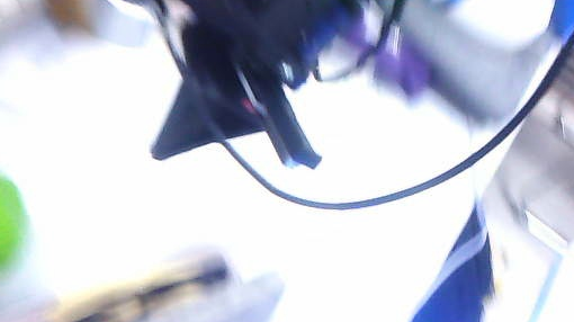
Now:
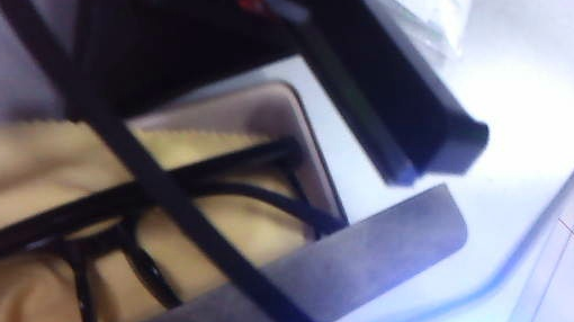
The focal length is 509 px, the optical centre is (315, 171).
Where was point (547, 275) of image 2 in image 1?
out of view
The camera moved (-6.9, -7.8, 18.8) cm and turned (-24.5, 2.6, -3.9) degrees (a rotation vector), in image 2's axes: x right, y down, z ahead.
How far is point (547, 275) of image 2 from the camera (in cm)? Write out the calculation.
Match in image 1: out of view, so can't triangulate
Depth ≈ 128.4 cm
